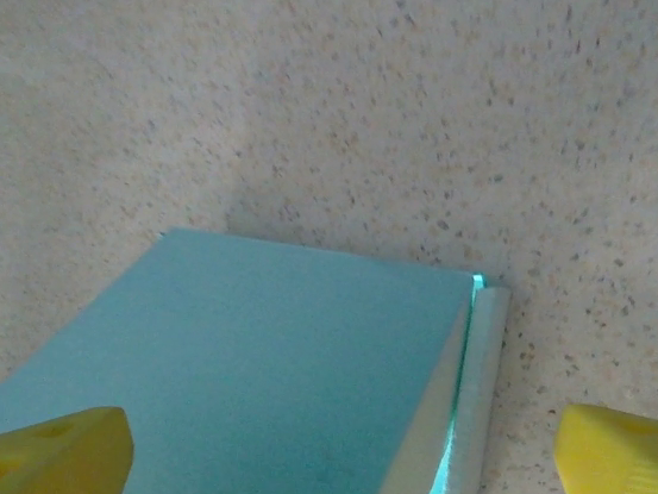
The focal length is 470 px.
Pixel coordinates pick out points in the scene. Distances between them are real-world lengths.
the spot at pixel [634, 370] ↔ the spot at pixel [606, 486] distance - 4 in
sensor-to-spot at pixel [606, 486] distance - 3 in
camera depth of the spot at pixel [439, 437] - 6 in
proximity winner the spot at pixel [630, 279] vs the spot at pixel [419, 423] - the spot at pixel [419, 423]
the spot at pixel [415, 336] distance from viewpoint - 6 in
